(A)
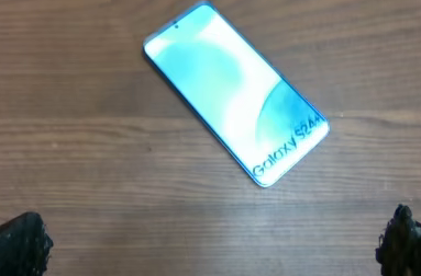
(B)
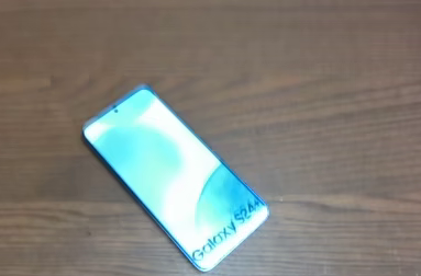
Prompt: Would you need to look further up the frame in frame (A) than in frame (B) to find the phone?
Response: yes

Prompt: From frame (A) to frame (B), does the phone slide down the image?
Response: yes

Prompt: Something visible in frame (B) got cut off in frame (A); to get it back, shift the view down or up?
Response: up

